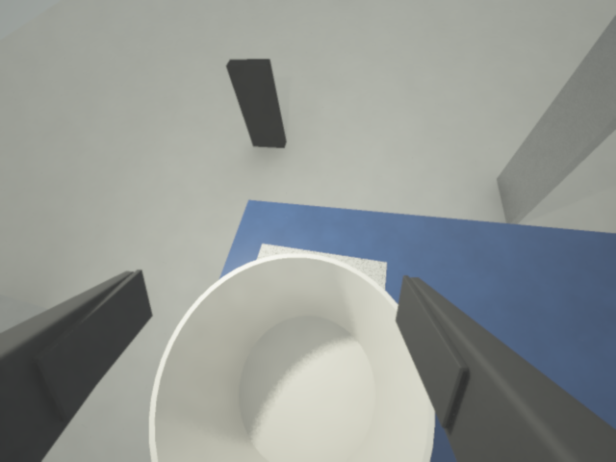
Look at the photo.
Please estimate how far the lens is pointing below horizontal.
~58°
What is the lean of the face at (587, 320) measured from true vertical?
~90°
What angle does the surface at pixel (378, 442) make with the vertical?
~9°
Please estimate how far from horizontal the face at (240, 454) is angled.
~81°
